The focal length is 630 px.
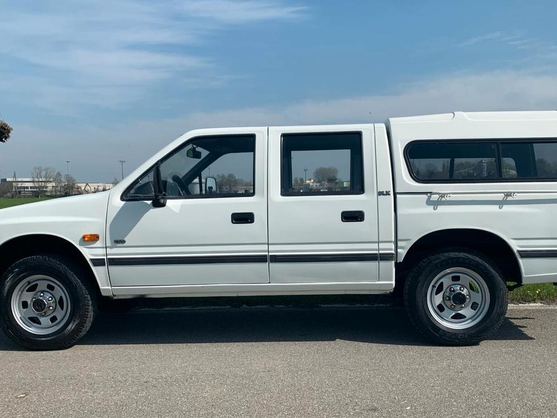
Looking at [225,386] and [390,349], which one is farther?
[390,349]

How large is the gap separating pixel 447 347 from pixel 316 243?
5.02 feet

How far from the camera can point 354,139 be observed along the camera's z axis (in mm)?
5882

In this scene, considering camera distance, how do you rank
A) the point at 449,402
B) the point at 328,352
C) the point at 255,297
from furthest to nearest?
the point at 255,297, the point at 328,352, the point at 449,402

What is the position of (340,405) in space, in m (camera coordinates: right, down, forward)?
(0.42, 1.32, 4.18)

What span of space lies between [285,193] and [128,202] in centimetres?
143

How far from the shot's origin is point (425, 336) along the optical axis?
5.72m

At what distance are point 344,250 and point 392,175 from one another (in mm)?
818

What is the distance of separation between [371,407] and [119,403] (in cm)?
173

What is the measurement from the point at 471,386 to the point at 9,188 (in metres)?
73.6

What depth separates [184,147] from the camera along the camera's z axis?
592cm

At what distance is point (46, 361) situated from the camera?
554cm

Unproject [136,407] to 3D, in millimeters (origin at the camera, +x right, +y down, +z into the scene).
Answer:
(-958, 1348, 4264)

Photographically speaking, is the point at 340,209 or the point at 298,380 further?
the point at 340,209

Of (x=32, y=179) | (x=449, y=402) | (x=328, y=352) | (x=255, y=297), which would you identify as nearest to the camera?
(x=449, y=402)

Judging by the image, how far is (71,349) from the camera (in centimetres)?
596

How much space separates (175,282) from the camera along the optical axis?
5.82 meters

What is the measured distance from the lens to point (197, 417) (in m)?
4.04

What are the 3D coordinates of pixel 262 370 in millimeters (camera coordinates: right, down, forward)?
(-132, 1300, 5058)

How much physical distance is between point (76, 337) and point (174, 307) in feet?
5.91

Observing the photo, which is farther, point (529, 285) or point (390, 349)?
point (529, 285)

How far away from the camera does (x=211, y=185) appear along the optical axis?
588 cm

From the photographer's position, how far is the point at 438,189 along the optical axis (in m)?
5.66
